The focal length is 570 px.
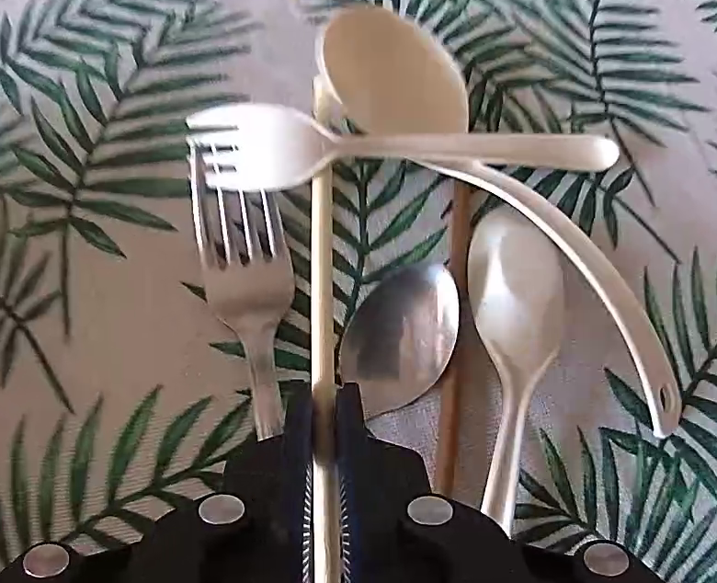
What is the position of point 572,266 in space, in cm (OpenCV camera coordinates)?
(6.9, -0.8, 17.4)

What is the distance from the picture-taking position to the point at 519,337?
149 mm

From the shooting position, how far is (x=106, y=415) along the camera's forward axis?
0.149m

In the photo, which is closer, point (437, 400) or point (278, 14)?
point (437, 400)

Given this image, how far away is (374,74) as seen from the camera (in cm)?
17.5

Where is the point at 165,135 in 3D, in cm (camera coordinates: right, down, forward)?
(-6.8, -5.5, 18.7)

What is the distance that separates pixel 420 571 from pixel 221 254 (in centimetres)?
11.8

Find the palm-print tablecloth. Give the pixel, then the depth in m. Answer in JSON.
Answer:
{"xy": [68, 20], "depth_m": 0.211}

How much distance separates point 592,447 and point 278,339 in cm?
9.8

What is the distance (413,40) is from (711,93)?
15.0 centimetres

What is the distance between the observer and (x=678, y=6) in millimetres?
238

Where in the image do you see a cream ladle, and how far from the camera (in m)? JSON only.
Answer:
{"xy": [398, 85], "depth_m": 0.177}

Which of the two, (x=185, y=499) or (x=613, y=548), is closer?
(x=613, y=548)

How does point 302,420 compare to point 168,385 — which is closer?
point 302,420

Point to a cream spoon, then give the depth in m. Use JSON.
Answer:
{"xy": [513, 296], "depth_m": 0.151}

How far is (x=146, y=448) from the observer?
14.7 cm

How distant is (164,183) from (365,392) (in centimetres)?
9.6

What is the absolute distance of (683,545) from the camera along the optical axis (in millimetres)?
141

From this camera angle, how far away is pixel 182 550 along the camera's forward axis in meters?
0.071

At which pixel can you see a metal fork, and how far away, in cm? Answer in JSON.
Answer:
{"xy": [243, 259], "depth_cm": 16.7}

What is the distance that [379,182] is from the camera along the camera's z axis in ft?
0.603

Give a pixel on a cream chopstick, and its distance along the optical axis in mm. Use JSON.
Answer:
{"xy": [321, 259], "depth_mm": 148}

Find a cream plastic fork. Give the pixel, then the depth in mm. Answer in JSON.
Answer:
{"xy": [252, 154], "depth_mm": 154}
